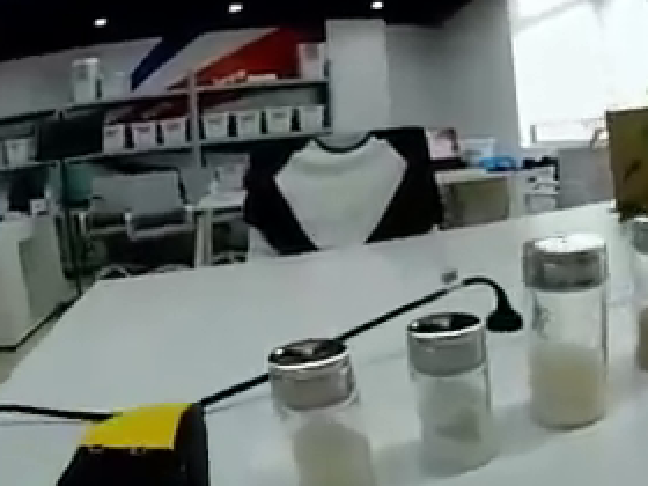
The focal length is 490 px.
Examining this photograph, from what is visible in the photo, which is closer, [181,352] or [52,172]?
[181,352]

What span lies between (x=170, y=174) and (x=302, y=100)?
5.124 feet

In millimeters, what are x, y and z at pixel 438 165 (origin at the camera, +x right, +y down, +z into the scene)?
(781, -532, 3246)

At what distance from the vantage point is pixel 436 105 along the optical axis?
519.5 cm

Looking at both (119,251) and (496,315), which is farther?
(119,251)

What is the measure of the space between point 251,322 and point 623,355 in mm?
419

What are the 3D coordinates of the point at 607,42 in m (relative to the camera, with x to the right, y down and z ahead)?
(1.906, -1.379, 2.725)

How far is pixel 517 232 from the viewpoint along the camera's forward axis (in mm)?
964

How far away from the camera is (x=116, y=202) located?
4.595 m

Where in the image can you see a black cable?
(378, 322)

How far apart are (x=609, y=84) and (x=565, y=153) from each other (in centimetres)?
138.3

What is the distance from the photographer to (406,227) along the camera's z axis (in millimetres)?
1097

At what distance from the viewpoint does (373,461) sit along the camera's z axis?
11.22 inches

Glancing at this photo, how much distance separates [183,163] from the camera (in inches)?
189.80

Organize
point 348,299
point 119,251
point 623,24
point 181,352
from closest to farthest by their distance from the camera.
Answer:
point 181,352 < point 348,299 < point 623,24 < point 119,251

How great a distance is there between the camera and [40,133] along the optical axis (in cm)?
317.0

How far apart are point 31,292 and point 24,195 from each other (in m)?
1.890

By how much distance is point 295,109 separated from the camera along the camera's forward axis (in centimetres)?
483.0

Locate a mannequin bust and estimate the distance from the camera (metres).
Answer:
[339, 197], 1.149 metres
